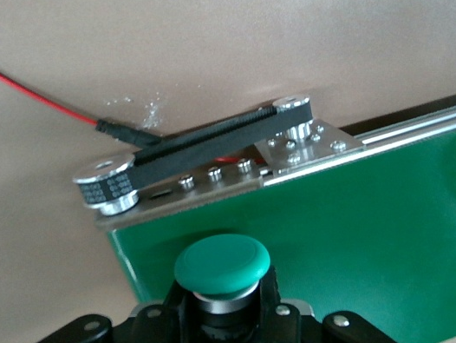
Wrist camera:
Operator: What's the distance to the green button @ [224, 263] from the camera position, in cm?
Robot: 13.0 centimetres
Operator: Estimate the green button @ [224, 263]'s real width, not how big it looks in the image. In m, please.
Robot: 0.038 metres
